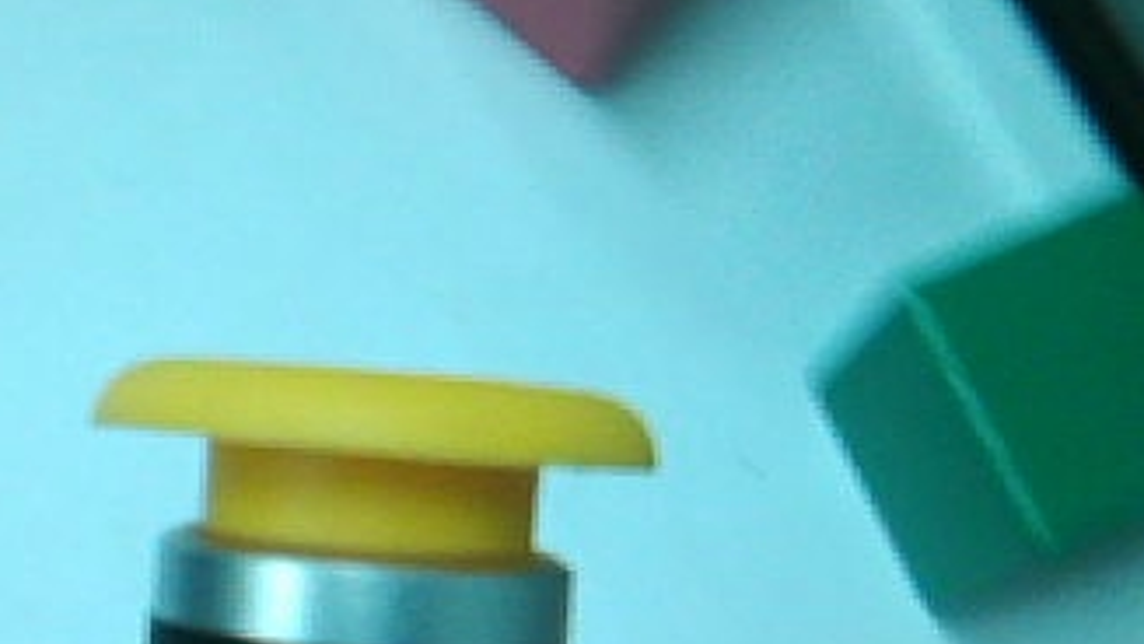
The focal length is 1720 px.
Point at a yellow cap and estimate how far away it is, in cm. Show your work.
Location: (404, 467)
Opposite edges: (365, 555), (379, 374)
Span in the image = sqrt((379 - 365)^2 + (555 - 374)^2) = 182 px
True span ≈ 1.1 cm
Distance = focal length * true span / span in the image = 1720 * 1.1 / 182 = 10.4 cm
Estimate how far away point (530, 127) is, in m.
0.340
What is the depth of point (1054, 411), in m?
0.283
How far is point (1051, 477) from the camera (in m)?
0.281
